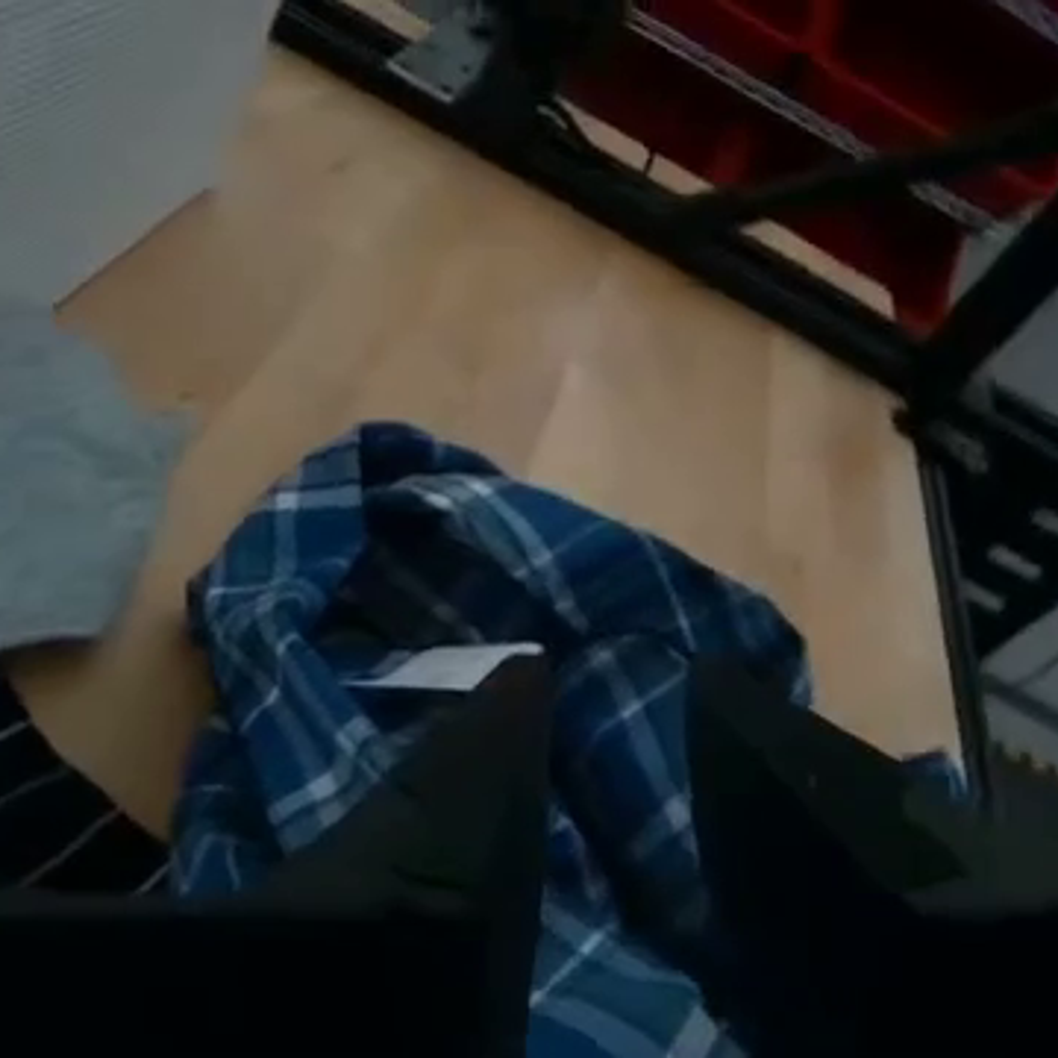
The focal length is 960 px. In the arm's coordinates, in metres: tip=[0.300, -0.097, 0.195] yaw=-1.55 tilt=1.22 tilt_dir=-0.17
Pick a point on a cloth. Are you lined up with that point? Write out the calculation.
Cloth: pixel (19, 451)
Where the gripper would land if it went straight down: below the image
Offset right in the image ≈ -0.109 m
Offset up in the image ≈ 0.166 m
Image right, in the arm's axes = (cos(yaw), sin(yaw)) = (cos(-1.55), sin(-1.55)) = (0.021, -1.000)
Image up, in the arm's axes = (-sin(yaw), cos(yaw)) = (1.000, 0.021)
Move = offset right × image right + offset up × image up = -0.109 × (0.021, -1.000) + 0.166 × (1.000, 0.021) = (0.164, 0.112) m
Goal = tip + move = (0.300, -0.097) + (0.164, 0.112) = (0.464, 0.015) m
Distance to move = √(0.164² + 0.112²) = 0.199 m
Lined up (within 0.02 m)? 0.199 ≥ 0.02, so no
